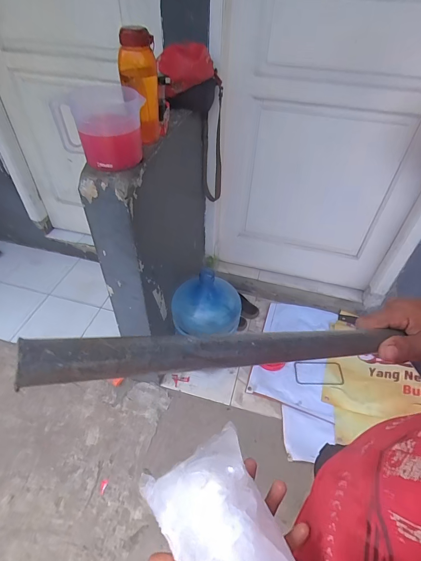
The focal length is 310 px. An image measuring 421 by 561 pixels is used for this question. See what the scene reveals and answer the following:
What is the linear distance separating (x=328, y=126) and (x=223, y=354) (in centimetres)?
121.6

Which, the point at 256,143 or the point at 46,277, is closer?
the point at 256,143

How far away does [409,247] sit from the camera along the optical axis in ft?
4.273

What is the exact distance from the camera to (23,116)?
4.773 ft

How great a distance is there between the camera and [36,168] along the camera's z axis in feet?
5.350

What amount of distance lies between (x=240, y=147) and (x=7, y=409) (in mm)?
1523

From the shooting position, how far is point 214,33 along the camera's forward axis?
1.058 m

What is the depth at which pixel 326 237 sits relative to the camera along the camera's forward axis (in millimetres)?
1504

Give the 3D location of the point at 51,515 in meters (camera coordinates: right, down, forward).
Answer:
(-0.579, 0.855, 1.133)

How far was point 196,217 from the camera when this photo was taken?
1.468 m

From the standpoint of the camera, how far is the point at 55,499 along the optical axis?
3.834ft

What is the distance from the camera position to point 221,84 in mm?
1060

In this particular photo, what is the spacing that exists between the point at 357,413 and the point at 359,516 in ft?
3.627

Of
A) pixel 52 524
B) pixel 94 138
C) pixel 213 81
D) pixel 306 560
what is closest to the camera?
pixel 306 560

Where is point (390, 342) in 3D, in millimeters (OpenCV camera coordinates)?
(187, 64, 324)

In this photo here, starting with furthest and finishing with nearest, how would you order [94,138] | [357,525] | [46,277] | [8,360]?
[46,277] → [8,360] → [94,138] → [357,525]

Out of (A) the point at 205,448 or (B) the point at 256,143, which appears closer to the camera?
(A) the point at 205,448

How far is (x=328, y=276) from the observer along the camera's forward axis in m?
1.608

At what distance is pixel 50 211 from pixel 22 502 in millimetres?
1411

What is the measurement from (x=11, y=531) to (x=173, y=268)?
1193 millimetres

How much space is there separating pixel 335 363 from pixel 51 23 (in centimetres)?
181.2

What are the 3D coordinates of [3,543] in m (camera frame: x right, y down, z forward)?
(-0.738, 0.937, 1.109)

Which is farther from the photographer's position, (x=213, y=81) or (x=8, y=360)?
(x=8, y=360)
